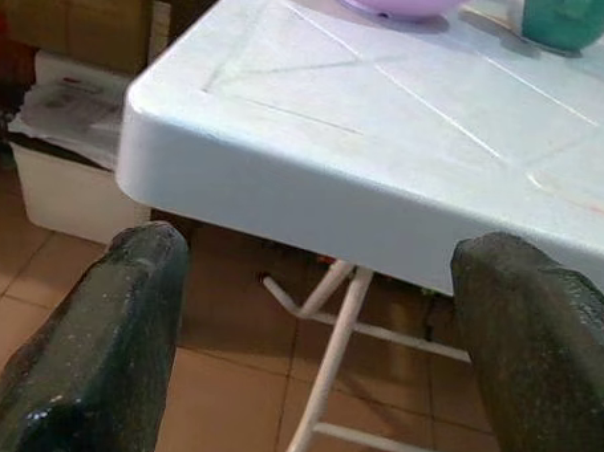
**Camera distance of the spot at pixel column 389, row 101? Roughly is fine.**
262mm

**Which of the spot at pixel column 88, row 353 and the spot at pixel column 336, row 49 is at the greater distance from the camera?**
the spot at pixel column 336, row 49

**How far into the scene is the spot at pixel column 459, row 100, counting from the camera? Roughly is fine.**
288mm

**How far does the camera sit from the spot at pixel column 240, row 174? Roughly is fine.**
206mm

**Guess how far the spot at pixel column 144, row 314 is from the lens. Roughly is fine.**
69mm

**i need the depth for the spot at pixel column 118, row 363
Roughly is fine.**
60mm

